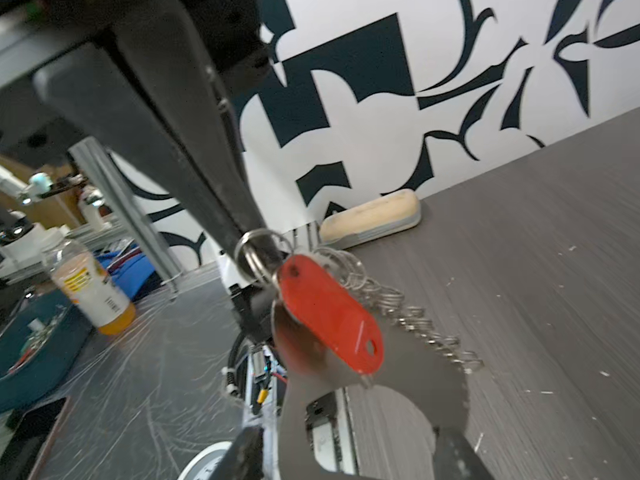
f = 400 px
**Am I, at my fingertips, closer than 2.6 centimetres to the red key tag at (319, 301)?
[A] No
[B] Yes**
[A] No

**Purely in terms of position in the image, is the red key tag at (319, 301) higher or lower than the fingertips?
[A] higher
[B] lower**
[A] higher

